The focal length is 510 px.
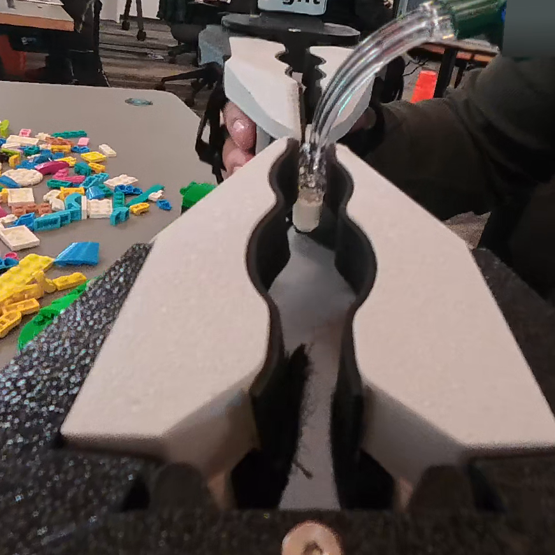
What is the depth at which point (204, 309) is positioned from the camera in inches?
3.33

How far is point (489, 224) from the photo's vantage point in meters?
0.59

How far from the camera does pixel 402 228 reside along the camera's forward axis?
99mm

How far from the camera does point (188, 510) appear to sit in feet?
0.20

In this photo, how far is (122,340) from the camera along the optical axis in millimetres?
81

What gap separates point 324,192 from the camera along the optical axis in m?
0.13

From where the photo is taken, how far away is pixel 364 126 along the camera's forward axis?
0.799 feet
